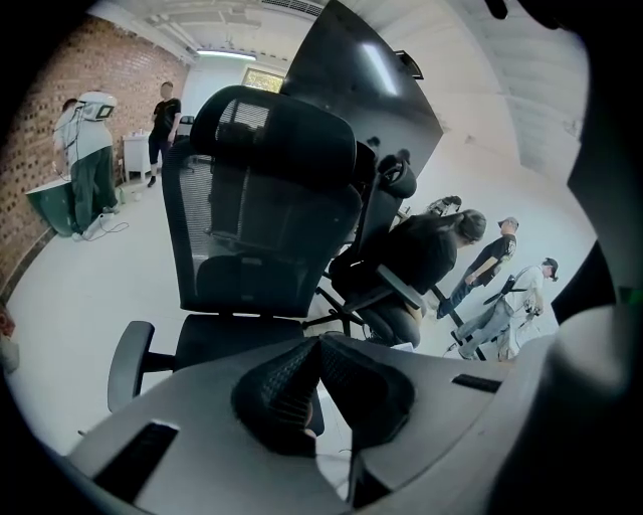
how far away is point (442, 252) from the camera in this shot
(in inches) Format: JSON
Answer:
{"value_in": 20.3}
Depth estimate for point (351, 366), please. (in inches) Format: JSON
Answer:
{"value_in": 2.8}
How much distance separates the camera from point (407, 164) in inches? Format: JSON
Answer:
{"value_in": 22.4}
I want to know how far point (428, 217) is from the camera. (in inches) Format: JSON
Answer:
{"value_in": 23.2}
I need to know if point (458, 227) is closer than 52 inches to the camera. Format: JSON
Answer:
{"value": true}
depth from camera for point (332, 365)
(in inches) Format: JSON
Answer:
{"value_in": 3.3}
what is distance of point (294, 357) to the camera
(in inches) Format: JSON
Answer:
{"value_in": 3.1}
